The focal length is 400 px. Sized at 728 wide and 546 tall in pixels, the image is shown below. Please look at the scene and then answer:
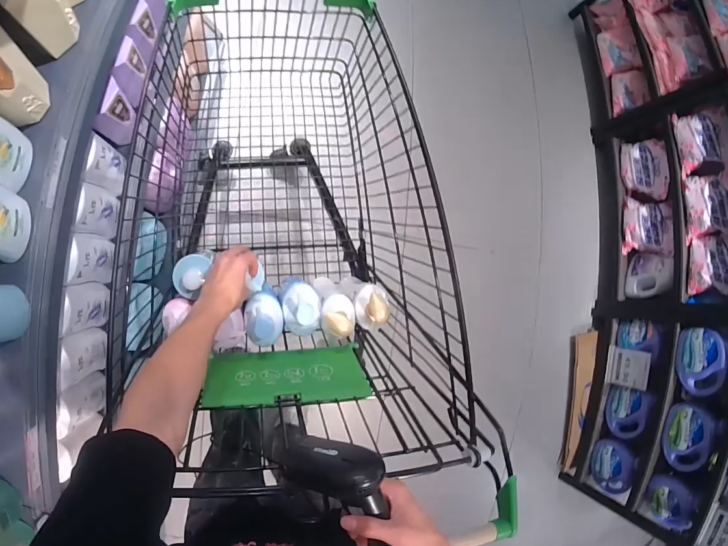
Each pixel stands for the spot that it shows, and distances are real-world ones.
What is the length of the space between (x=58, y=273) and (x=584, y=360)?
179.8 centimetres

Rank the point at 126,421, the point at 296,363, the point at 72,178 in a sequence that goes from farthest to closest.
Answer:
the point at 296,363 > the point at 72,178 > the point at 126,421

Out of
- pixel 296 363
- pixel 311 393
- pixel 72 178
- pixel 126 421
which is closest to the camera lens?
pixel 126 421

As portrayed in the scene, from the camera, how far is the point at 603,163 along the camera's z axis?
1539 millimetres

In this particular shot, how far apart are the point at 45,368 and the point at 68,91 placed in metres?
0.403

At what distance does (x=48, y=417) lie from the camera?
1.316 feet

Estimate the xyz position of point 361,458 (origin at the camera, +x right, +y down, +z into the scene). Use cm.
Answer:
(0.2, 17.4, 34.9)

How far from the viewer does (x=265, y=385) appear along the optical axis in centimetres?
58.3

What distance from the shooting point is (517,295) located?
1472mm

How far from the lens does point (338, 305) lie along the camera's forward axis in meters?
0.692

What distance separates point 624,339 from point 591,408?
330mm

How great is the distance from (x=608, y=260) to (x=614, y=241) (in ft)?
0.285

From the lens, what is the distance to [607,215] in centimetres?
153.2

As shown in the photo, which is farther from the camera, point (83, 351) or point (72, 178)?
point (83, 351)

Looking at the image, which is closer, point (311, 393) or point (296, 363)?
point (311, 393)

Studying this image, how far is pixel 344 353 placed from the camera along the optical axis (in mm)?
700

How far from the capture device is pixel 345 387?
0.589m

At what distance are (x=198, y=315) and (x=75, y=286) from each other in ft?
0.959

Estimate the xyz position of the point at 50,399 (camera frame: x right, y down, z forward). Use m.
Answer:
(-0.428, 0.177, 0.407)

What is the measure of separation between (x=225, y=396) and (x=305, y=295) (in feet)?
0.679

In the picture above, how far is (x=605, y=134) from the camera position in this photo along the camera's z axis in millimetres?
1517

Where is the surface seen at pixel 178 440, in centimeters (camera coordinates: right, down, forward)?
(-16.6, 15.5, 31.5)
